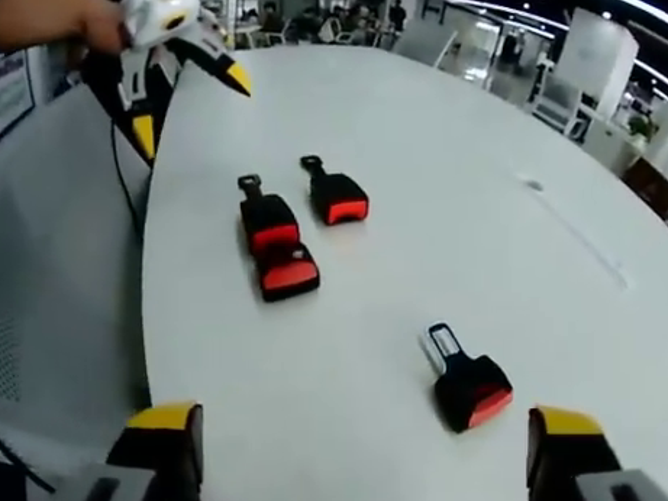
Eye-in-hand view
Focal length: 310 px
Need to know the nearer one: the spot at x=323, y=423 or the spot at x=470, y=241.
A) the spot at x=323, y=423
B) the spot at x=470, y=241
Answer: A) the spot at x=323, y=423
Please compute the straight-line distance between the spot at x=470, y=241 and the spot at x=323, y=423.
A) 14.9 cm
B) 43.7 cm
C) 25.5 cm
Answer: C) 25.5 cm
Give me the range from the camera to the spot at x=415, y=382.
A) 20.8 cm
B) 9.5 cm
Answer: A) 20.8 cm
